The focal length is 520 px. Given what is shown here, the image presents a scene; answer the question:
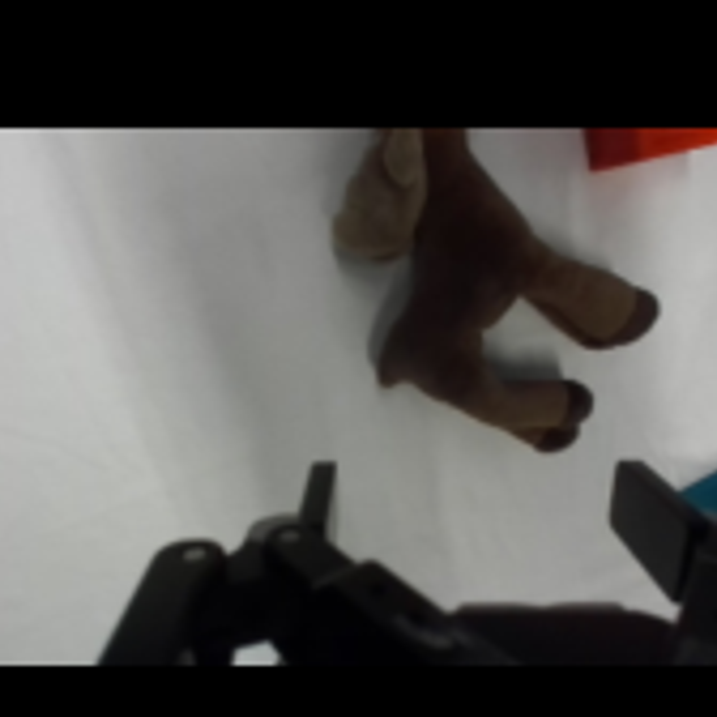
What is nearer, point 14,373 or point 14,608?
point 14,373

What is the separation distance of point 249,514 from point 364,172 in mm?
218

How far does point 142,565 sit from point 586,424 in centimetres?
30.4

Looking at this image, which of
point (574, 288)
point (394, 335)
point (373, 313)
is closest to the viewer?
point (574, 288)

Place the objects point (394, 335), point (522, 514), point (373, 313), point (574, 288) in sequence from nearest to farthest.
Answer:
point (574, 288)
point (394, 335)
point (373, 313)
point (522, 514)

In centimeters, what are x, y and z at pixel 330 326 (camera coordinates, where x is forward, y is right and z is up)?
(30.6, -1.6, 1.8)

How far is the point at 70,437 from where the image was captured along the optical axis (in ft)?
1.050

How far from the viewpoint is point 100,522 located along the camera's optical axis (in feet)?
1.091

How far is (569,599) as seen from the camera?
1.132 feet

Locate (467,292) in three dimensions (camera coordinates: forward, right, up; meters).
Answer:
(0.254, 0.054, 0.032)

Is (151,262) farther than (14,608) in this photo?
No

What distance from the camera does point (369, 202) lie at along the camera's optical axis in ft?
0.817

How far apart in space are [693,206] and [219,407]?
29.8 centimetres

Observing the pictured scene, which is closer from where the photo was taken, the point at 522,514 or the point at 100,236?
the point at 100,236

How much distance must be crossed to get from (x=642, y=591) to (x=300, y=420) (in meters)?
0.271

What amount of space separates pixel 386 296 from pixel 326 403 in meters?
0.074

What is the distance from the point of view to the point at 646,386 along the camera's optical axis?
0.313 metres

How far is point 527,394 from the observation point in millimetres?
268

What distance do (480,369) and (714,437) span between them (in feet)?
0.605

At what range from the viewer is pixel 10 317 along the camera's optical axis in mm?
305

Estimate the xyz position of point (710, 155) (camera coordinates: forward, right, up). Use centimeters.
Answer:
(28.5, 19.4, 11.2)

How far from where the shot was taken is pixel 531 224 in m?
0.293

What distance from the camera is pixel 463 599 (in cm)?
34.7
